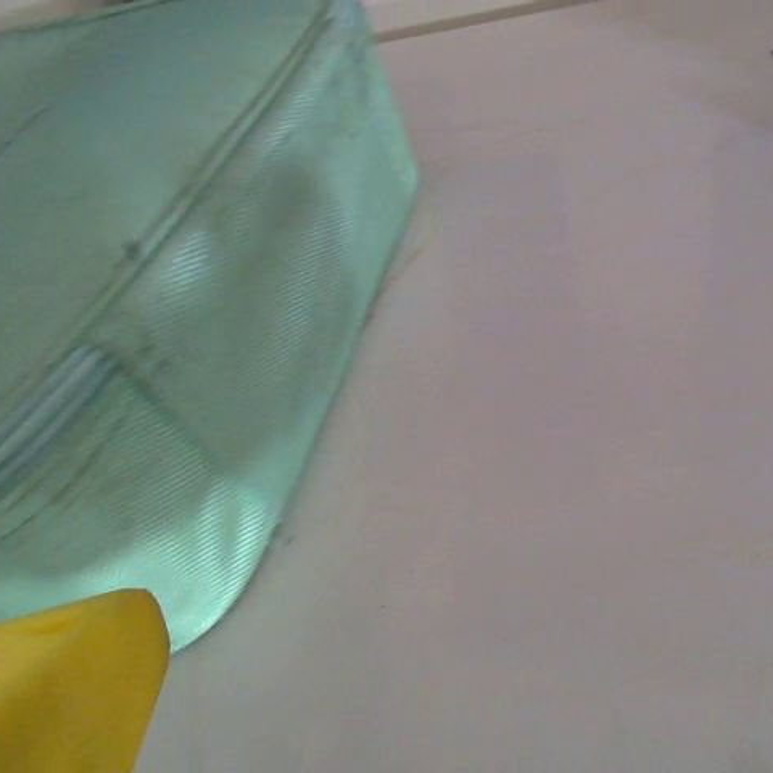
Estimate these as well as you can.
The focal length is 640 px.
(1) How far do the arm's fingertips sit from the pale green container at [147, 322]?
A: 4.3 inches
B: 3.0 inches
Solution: A: 4.3 inches
